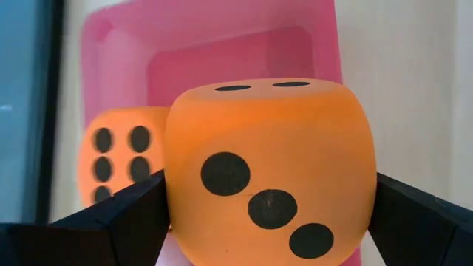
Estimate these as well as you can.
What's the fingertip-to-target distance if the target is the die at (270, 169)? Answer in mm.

35 millimetres

